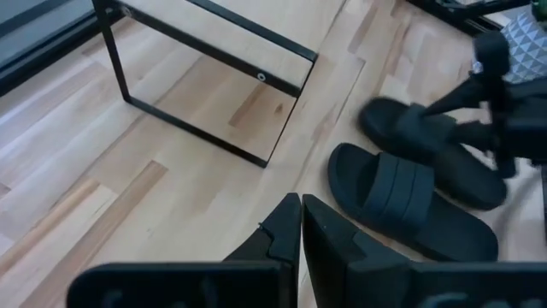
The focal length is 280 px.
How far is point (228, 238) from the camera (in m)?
0.30
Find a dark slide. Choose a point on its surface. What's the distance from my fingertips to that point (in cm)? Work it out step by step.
Where the fingertips would meet: at (301, 205), depth: about 11.0 cm
Dark slide: at (382, 185), depth: about 33.5 cm
Forward = object depth - fingertip depth = 33.5 - 11.0 = 22.5 cm
Right of the fingertips: about 11.9 cm
Down from the fingertips: about 1.6 cm
Distance = sqrt(forward^2 + right^2 + down^2) = sqrt(22.5^2 + 11.9^2 + 1.6^2) = 25.5 cm
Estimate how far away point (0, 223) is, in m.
0.26
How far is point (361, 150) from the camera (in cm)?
37.6
